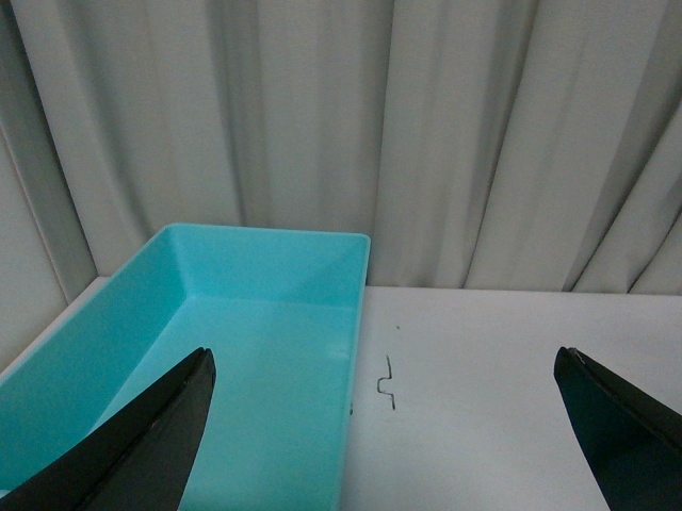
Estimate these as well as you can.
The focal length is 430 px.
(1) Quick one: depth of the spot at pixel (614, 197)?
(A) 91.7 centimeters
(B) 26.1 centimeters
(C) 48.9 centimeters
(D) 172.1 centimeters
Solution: (C)
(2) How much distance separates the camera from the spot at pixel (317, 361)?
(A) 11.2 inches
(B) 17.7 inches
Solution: (B)
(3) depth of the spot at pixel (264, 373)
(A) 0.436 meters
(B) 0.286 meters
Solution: (A)
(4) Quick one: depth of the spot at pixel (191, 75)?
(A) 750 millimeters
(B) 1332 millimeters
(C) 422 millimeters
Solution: (C)
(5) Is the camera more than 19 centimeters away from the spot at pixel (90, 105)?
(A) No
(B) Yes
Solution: (B)
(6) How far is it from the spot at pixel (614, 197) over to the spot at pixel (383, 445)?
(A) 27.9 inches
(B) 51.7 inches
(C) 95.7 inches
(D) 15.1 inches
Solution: (D)
